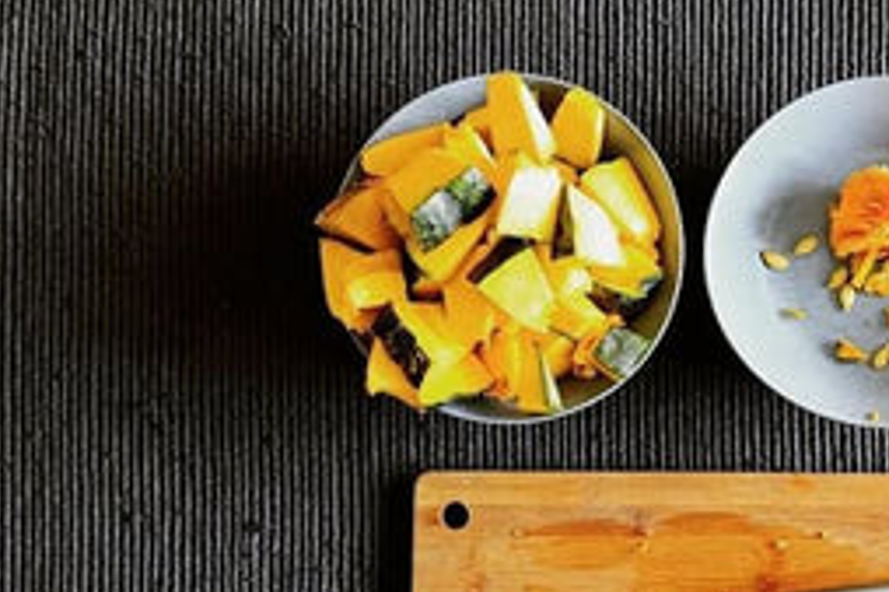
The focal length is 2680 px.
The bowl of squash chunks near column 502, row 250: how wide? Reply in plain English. The estimated width of the bowl of squash chunks near column 502, row 250 is 0.7 feet.
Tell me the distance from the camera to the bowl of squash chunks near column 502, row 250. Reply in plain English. From the lens, the bowl of squash chunks near column 502, row 250 is about 5.0 feet away.
